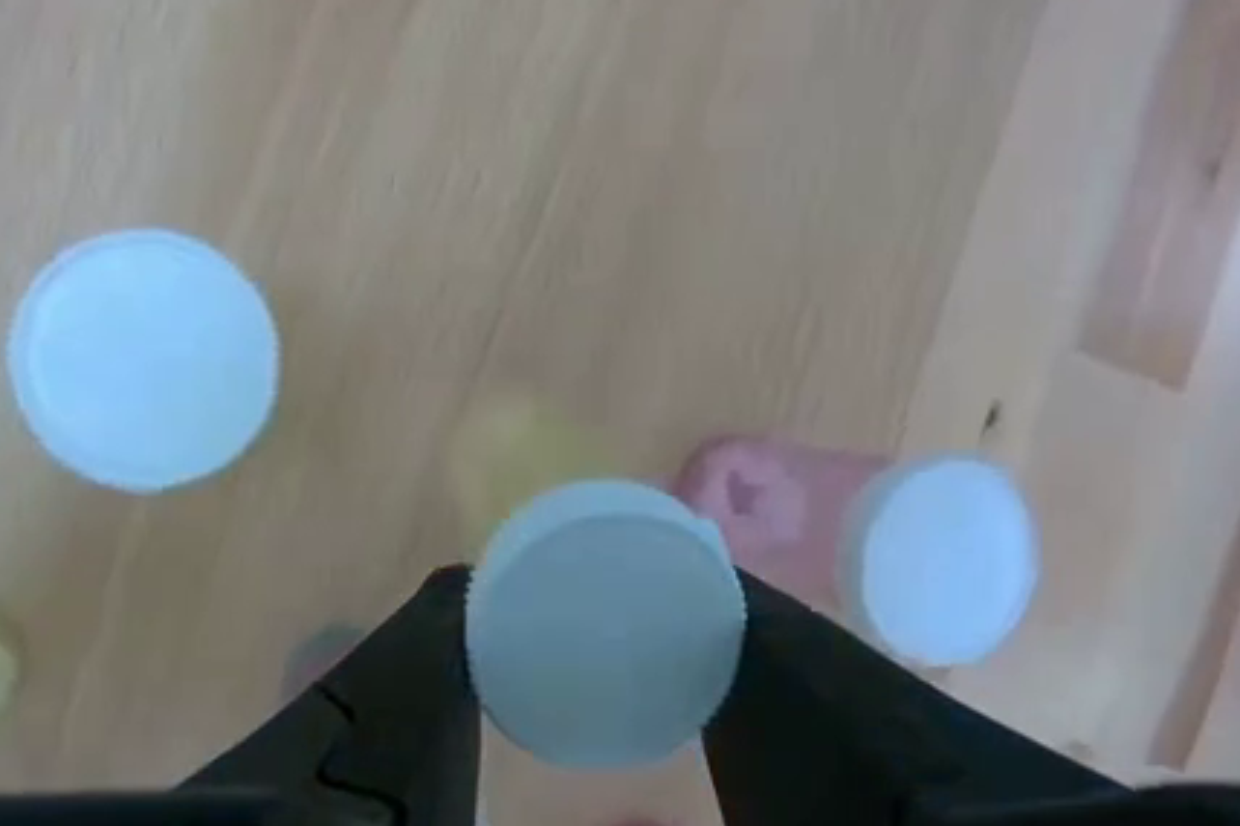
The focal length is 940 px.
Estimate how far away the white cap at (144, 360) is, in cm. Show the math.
Real size ~ 2.5 cm
Opposite edges: (10, 360), (276, 360)
Size in pixels = 276 - 10 = 266 px
Distance from the camera = focal length * real size / size in pixels = 940 * 2.5 / 266 = 8.8 cm
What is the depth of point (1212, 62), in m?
0.248
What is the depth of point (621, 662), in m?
0.085
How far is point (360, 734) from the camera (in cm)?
6.7
